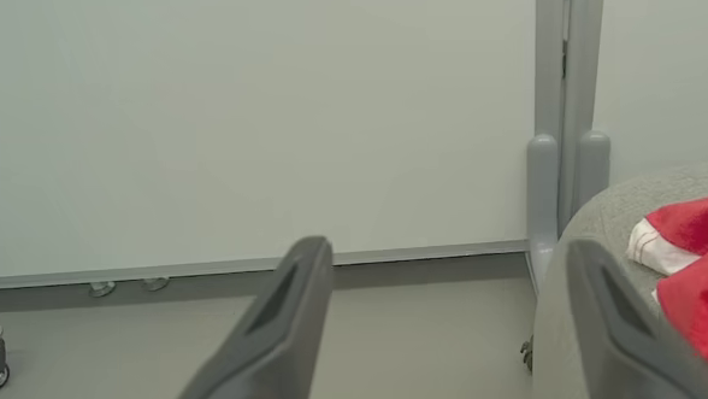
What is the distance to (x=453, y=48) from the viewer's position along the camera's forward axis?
686 mm

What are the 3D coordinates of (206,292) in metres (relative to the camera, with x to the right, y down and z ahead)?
(-0.224, 0.142, 0.943)

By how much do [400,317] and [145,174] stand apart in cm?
38.8

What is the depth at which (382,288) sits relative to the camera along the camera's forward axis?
0.881 metres

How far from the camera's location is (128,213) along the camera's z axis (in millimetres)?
844

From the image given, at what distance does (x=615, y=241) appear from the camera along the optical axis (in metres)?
0.364

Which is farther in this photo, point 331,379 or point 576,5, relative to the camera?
point 331,379

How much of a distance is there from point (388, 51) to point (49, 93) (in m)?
0.416

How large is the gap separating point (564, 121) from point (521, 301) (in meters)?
0.256

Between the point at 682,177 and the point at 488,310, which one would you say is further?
the point at 488,310

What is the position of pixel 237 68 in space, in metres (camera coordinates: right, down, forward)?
(-0.135, -0.156, 0.725)

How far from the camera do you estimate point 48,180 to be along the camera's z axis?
82.8 cm

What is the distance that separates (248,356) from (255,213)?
2.457ft

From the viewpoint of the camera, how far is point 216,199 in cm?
81.9

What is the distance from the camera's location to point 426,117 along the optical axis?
73.2 centimetres

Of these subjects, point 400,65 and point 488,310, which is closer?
point 400,65

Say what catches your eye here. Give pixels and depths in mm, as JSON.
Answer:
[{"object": "white hem", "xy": [661, 250], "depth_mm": 312}]

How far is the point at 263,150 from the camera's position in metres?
0.775
